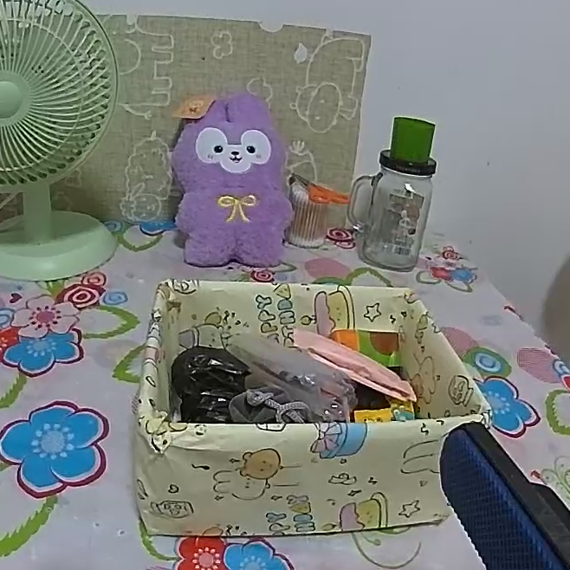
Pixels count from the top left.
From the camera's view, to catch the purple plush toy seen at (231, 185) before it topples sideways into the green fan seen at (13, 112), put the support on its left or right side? Left.
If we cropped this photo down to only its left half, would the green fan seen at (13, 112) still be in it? Yes.
